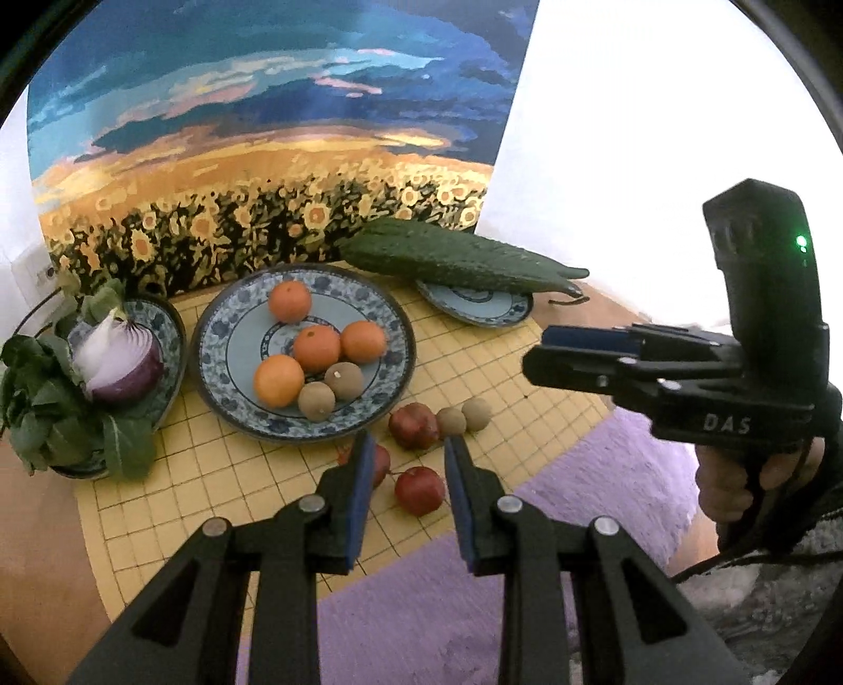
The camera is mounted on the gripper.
The camera defines the axes x forward, y right, z down. What's the position of the sunflower painting relative to it in cm? 17.7, -16.0, -17.2
